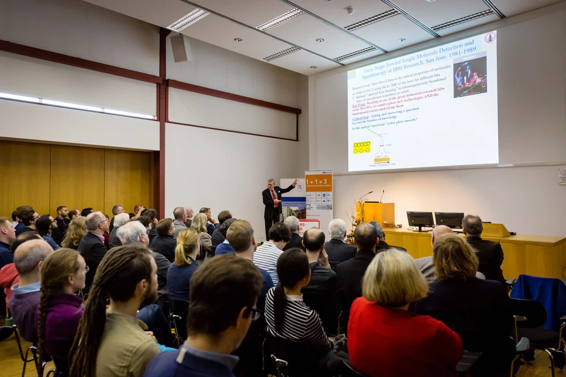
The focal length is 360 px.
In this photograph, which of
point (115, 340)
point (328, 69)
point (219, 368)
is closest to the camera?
point (219, 368)

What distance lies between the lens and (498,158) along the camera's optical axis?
6.18 meters

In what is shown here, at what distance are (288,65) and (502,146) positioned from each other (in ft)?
15.9

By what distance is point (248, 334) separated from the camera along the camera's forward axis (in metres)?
2.27

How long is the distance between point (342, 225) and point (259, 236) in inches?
249

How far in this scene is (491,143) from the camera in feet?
20.5

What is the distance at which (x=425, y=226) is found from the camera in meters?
6.19

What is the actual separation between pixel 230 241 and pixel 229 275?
181 centimetres

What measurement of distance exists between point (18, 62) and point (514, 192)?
8596 mm

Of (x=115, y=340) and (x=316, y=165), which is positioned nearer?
(x=115, y=340)

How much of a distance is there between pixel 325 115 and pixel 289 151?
7.71 feet

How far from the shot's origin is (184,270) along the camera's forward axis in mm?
2740

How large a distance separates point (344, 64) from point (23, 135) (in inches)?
257

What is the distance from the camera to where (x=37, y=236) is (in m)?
3.22

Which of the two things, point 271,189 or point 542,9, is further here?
point 271,189

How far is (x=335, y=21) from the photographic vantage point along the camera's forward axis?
635 centimetres

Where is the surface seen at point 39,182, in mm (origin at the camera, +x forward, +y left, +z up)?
(6723, 4538, 114)

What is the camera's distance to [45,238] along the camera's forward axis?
3.99 m

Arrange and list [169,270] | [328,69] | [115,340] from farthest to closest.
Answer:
[328,69] → [169,270] → [115,340]

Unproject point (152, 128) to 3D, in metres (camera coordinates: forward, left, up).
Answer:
(7.74, 2.80, 1.30)

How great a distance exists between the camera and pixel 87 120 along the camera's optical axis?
22.4 ft

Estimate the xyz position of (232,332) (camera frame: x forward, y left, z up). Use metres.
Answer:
(1.02, 0.14, -0.41)

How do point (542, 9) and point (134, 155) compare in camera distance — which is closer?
point (542, 9)
